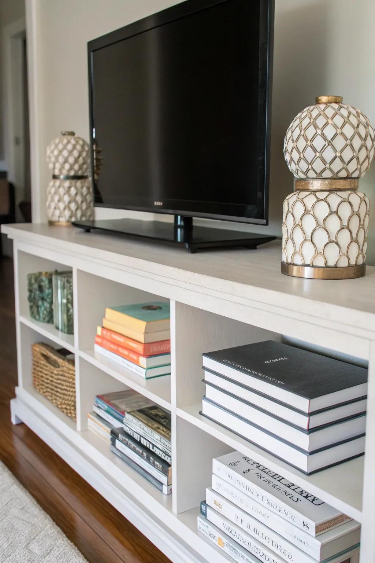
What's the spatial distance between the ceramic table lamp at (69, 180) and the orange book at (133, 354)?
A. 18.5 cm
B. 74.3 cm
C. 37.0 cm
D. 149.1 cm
B
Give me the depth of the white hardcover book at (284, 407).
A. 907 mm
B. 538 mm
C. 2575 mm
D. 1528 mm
D
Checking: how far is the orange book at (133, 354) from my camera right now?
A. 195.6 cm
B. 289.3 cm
A
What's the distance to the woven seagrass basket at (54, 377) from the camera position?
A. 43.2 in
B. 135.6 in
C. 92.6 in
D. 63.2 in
C
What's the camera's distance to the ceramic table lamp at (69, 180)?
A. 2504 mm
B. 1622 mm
A
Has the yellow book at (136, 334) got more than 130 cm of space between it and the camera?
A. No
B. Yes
B
